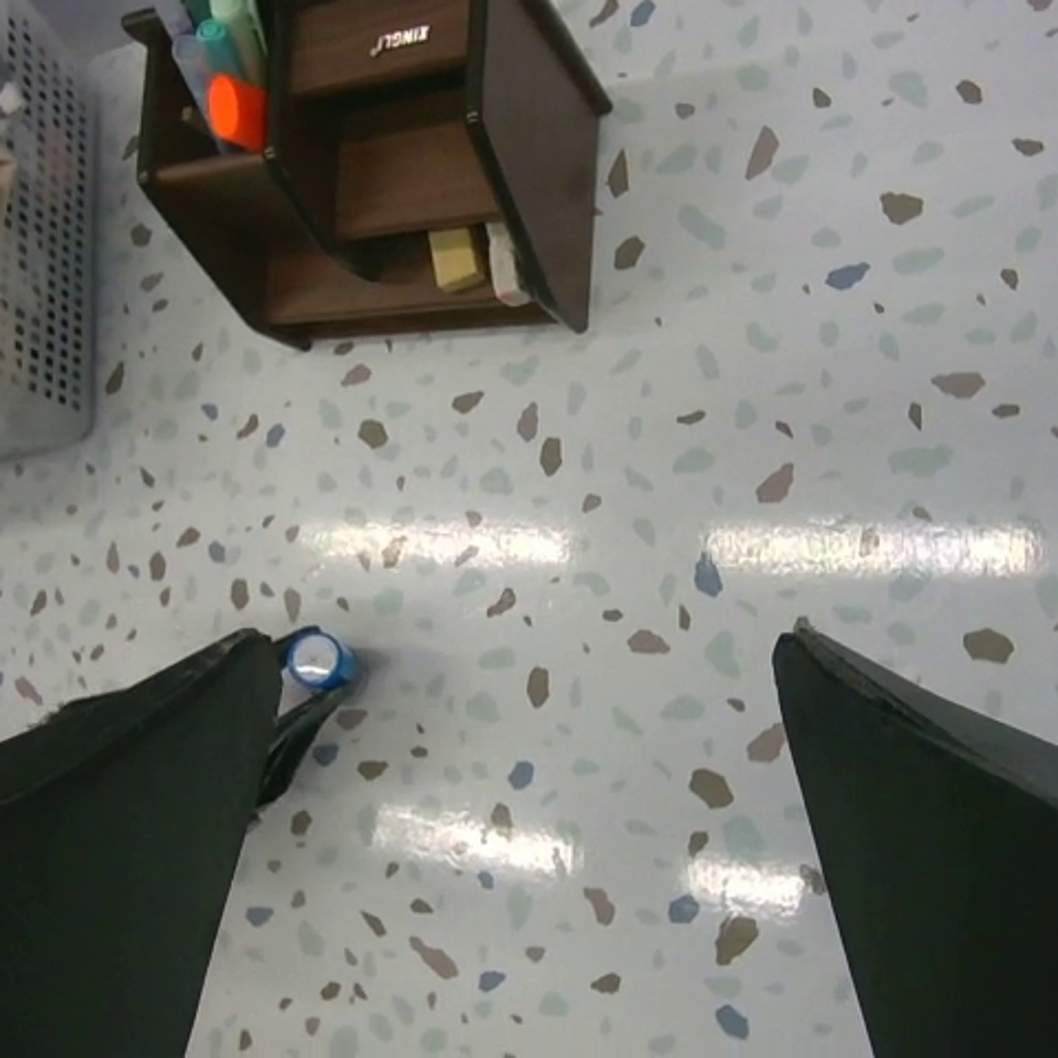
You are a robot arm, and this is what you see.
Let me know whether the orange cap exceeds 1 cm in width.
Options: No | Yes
Yes
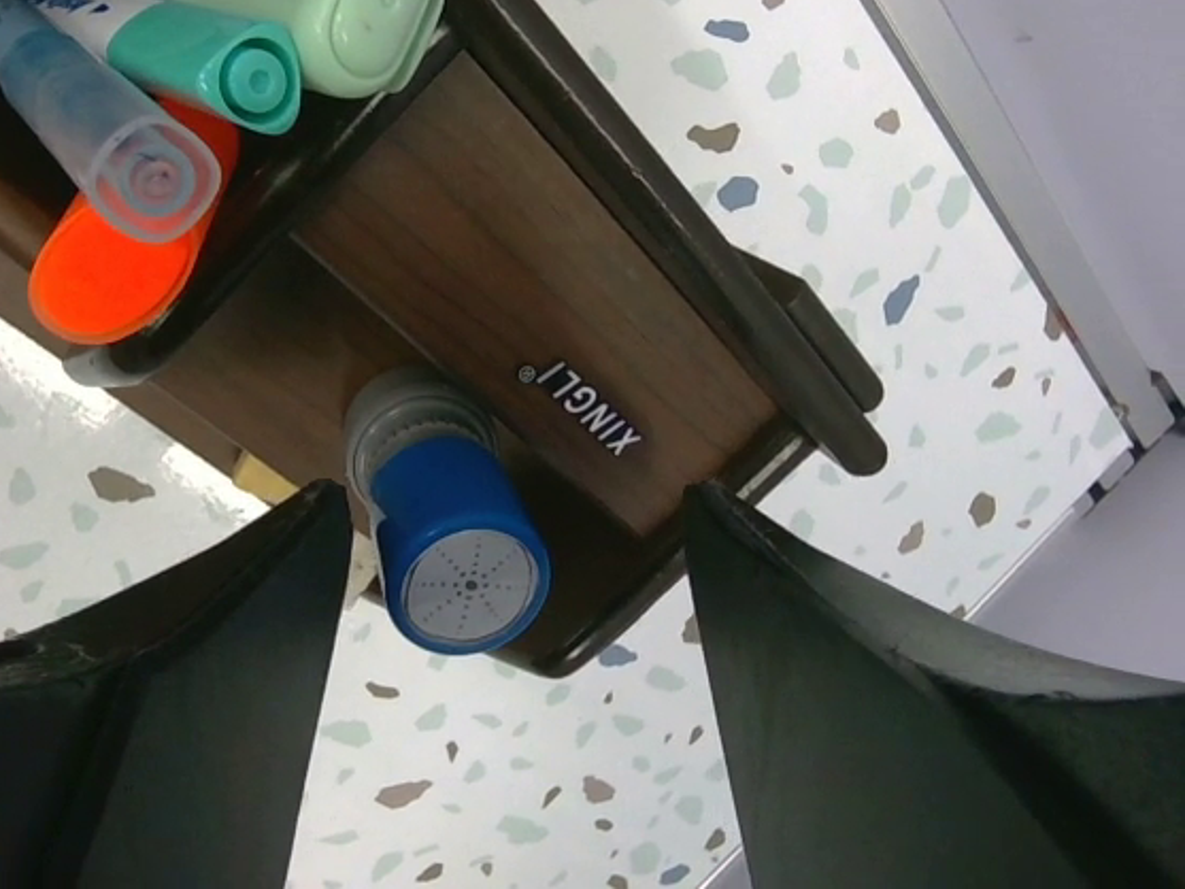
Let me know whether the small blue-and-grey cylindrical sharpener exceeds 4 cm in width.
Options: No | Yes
No
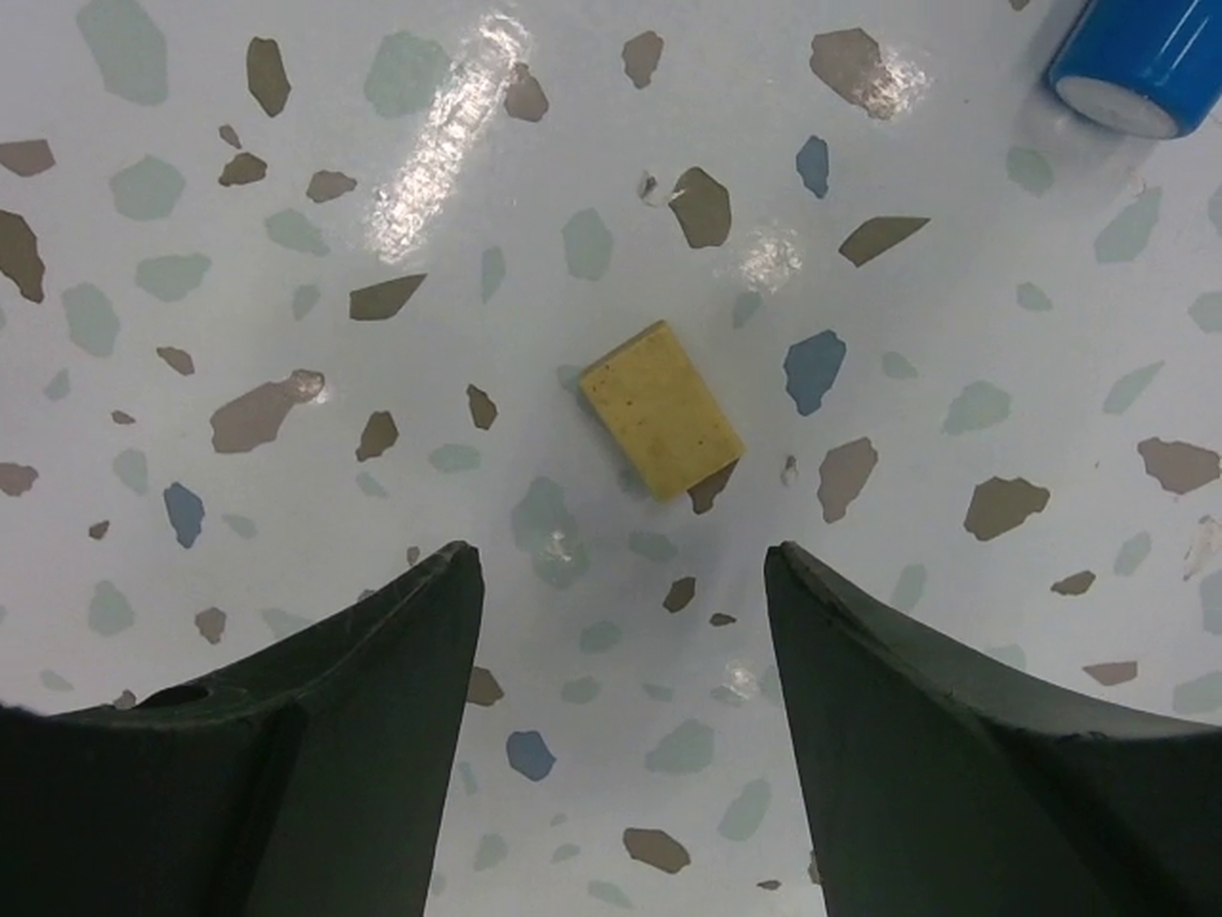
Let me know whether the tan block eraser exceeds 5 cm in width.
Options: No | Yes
No
